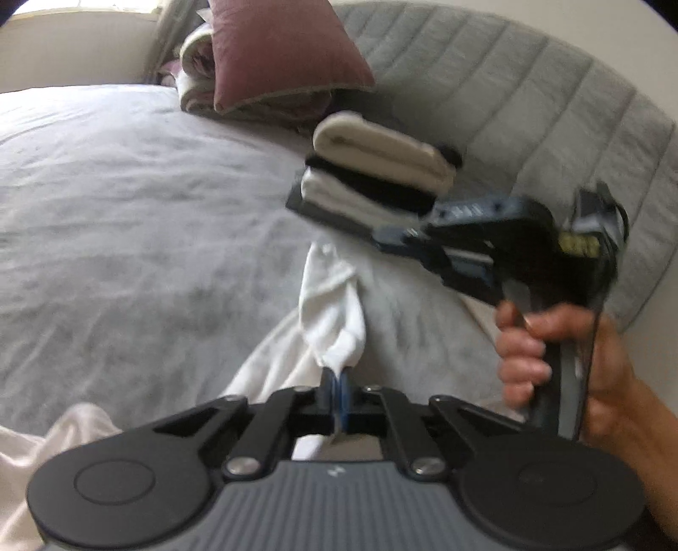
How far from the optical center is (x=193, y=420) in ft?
0.259

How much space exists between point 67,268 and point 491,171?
0.762 m

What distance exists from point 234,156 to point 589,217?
20.18 inches

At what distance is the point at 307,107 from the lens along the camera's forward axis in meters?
0.852

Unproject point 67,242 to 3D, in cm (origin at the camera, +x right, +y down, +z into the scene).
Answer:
(-22.8, -4.7, 19.3)

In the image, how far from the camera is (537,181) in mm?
548

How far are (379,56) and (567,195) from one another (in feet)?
2.527

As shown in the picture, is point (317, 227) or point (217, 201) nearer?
point (217, 201)

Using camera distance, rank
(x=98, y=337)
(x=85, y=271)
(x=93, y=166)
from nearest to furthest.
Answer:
1. (x=98, y=337)
2. (x=85, y=271)
3. (x=93, y=166)

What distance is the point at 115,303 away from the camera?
176mm

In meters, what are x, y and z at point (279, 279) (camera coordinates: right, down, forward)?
(-0.049, -0.016, 0.274)

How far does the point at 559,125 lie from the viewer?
1.700 ft

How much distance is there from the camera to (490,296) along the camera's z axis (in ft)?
0.781

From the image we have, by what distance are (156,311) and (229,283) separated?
6.8cm

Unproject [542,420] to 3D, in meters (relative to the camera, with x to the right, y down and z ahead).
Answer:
(0.119, 0.070, 0.145)

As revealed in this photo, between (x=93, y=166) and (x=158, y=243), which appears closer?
(x=158, y=243)

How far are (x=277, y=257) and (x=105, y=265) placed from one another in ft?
0.529

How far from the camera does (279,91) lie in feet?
2.122

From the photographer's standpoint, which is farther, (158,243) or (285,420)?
(158,243)

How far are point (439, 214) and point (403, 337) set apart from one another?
0.119 m

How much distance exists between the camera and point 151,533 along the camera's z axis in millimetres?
36

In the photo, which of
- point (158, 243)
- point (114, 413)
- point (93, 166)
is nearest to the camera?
point (114, 413)

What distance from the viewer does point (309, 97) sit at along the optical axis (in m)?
0.828
